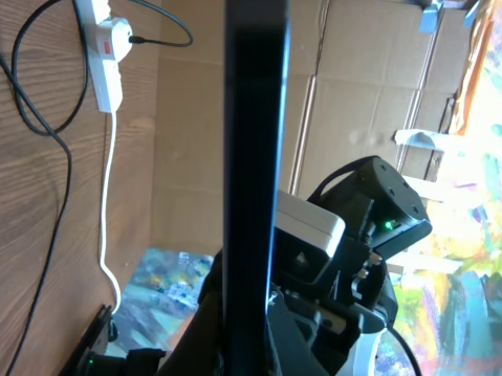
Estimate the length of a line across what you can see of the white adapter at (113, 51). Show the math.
Actual span ~ 6.1 cm
Edges: (88, 57), (129, 49)
Apparent span = sqrt((129 - 88)**2 + (57 - 49)**2) = 42 px
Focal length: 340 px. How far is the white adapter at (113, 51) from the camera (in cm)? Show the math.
Distance from the camera = focal length * actual span / apparent span = 340 * 6.1 / 42 = 49.4 cm
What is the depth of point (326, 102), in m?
0.963
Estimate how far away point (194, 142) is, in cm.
101.0
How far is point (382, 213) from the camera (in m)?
0.235
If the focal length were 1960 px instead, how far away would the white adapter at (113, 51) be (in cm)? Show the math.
Distance from the camera = focal length * actual span / apparent span = 1960 * 6.1 / 42 = 284.7 cm
